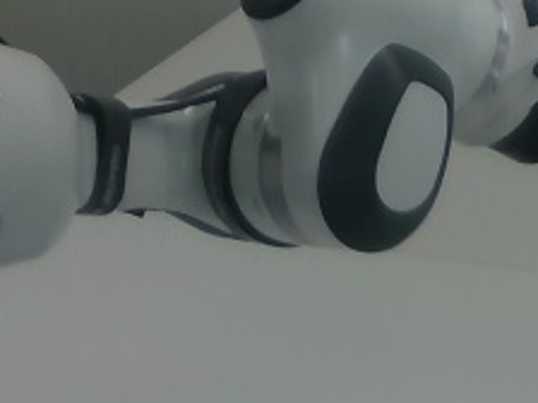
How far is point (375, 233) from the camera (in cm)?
79.1
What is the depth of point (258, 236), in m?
0.84
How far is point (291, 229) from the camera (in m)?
0.81
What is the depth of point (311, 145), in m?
0.77
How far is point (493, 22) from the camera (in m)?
0.84
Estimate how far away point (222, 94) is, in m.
0.84
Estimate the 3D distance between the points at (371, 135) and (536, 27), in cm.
13.8
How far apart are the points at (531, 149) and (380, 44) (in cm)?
16.4
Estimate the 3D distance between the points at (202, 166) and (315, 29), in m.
0.12
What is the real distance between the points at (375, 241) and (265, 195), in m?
0.07
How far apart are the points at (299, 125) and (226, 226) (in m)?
0.10
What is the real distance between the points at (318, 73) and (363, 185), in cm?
6.4
